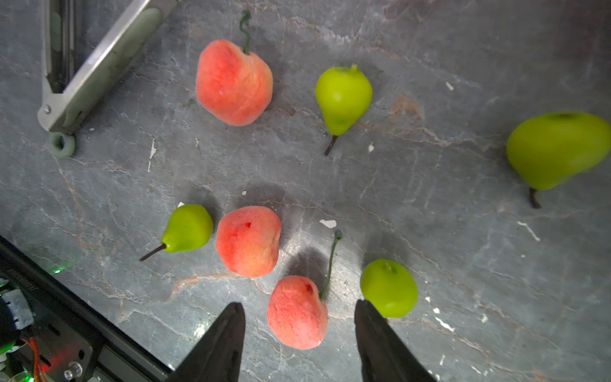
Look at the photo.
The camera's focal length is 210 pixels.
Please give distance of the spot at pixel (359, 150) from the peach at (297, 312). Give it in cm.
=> 10.0
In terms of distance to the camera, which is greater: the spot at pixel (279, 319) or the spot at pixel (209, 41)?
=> spot at pixel (209, 41)
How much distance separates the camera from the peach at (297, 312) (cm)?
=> 12.4
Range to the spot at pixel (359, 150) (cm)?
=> 13.8
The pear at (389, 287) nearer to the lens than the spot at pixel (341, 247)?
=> yes
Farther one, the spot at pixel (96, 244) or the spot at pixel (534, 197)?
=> spot at pixel (96, 244)
